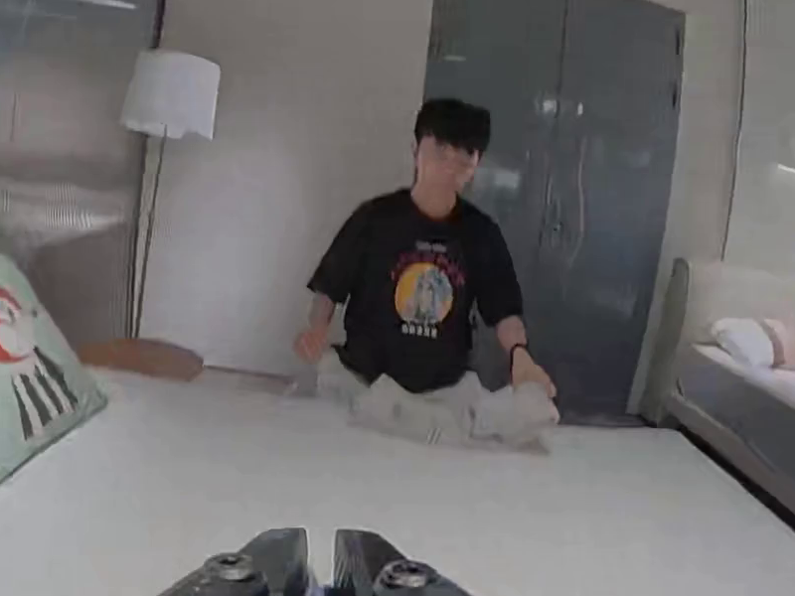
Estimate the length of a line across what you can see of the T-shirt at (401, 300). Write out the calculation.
Real size: about 56.7 cm
Endpoints: (344, 361), (483, 213)
Apparent size = sqrt((483 - 344)^2 + (361 - 213)^2) = 203 px
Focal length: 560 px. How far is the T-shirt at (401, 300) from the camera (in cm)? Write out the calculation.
Depth = focal length * real size / apparent size = 560 * 56.7 / 203 = 156.4 cm
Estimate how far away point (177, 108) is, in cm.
197.8
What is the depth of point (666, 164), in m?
2.70
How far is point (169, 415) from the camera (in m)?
1.14
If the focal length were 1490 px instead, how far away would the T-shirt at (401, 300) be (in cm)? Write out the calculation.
Depth = focal length * real size / apparent size = 1490 * 56.7 / 203 = 416.2 cm
